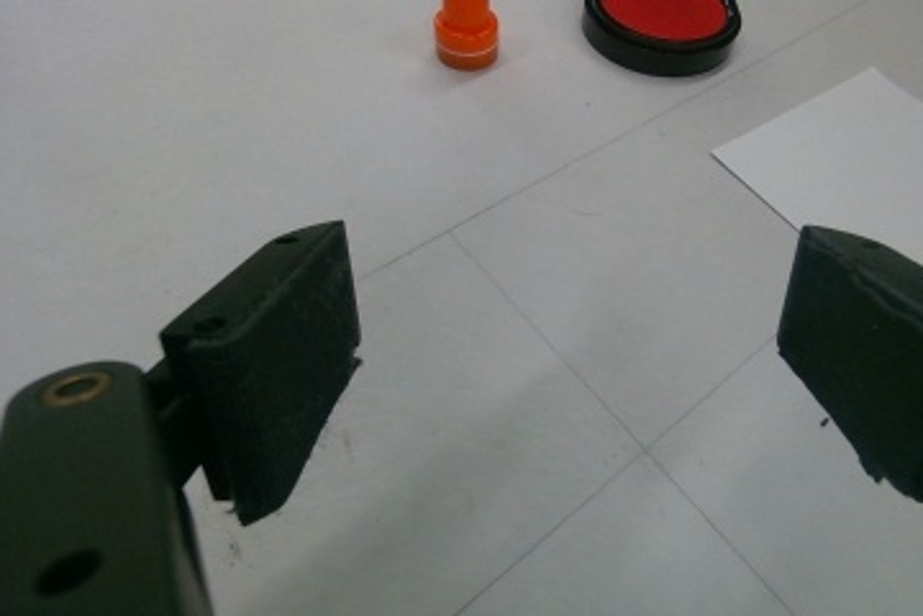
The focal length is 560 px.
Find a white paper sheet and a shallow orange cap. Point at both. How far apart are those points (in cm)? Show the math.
White paper sheet: pixel (862, 165), depth ~ 21.3 cm
Shallow orange cap: pixel (475, 34), depth ~ 21.8 cm
Offset in the image plane ~ 15.8 cm
Depth offset = 21.8 - 21.3 = 0.5 cm
Total distance = sqrt(offset in the image plane**2 + depth offset**2) = sqrt(15.8**2 + 0.5**2) = 15.8 cm
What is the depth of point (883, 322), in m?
0.078
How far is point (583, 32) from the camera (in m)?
0.246
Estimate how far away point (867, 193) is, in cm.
20.5
